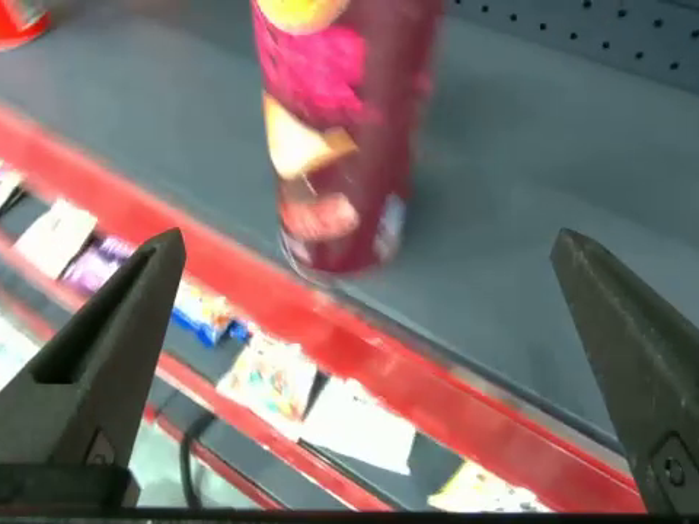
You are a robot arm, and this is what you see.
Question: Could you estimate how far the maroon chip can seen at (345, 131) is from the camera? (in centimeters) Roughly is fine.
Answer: 15 centimeters

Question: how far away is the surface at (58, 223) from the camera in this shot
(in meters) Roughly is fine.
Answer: 0.75 meters

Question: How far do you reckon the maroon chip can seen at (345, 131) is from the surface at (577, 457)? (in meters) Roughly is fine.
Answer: 0.17 meters

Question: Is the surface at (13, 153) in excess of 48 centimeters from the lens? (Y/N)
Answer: N

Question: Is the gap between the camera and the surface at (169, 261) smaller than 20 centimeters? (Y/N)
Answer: Y

